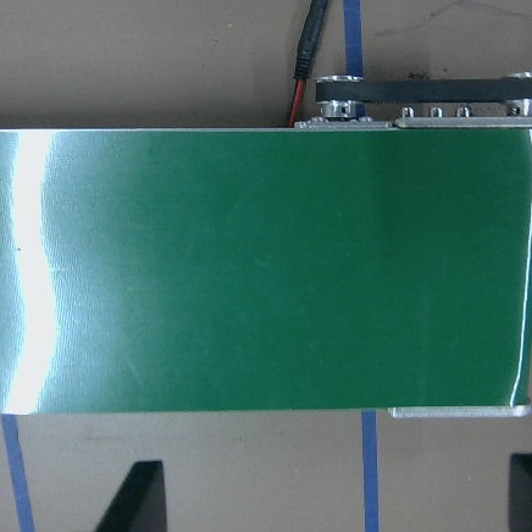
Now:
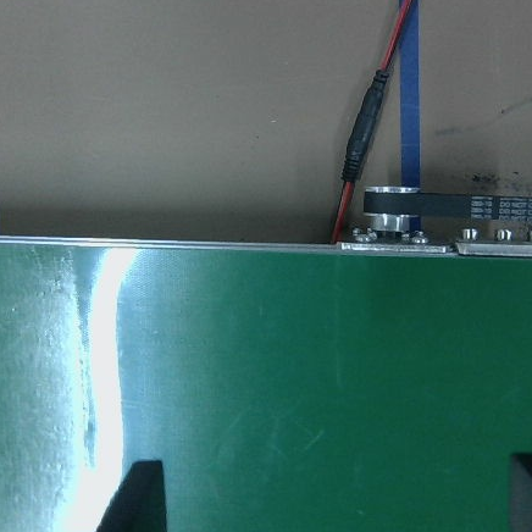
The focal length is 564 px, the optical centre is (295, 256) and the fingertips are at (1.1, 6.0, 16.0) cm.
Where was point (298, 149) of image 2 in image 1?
[253, 52]
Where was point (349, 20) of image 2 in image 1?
out of view
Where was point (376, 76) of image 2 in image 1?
out of view
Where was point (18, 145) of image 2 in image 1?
out of view
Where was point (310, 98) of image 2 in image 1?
[263, 3]
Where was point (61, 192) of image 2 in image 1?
[29, 95]
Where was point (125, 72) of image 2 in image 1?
out of view
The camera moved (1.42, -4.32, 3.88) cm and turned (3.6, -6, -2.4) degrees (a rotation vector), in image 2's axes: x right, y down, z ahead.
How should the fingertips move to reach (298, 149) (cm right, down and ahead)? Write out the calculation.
Match in image 1: (253, 52)
Lens distortion: small
Without the rotation = (253, 52) rotated by (-3.6, 6, 2.4) degrees = (320, 91)
Disparity in y = 91 - 149 = -58 px
Pixels from centre = 91 - 256 = -165 px
Depth = (focal length · move down - pixels from centre · move ahead) / disparity = (564 · (-4.32) - (-165) · 3.88) / (-58) = (-2436.48 - (-640.2)) / (-58) = -1796.28 / (-58) = 31.0 cm
Right of the camera = (x - centre x) · depth / focal length = (298 - 295) · 31.0 / 564 = 0.2 cm
Down from the camera = (y - centre y) · depth / focal length = (149 - 256) · 31.0 / 564 = -5.9 cm
Offset = (right, down, depth) - fingertips = (0.2, -5.9, 31.0) - (1.1, 6.0, 16.0) = (-0.9, -11.9, 15.0) cm
Between the fingers? no
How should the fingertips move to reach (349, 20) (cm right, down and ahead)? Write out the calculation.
Match in image 1: out of view, so can't triangulate
Depth by eye ≈ 29.7 cm
Right of the camera = (x - centre x) · depth / focal length = (349 - 295) · 29.7 / 564 = 2.8 cm
Down from the camera = (y - centre y) · depth / focal length = (20 - 256) · 29.7 / 564 = -12.4 cm
Offset = (right, down, depth) - fingertips = (2.8, -12.4, 29.7) - (1.1, 6.0, 16.0) = (1.7, -18.4, 13.7) cm
Between the fingers? no
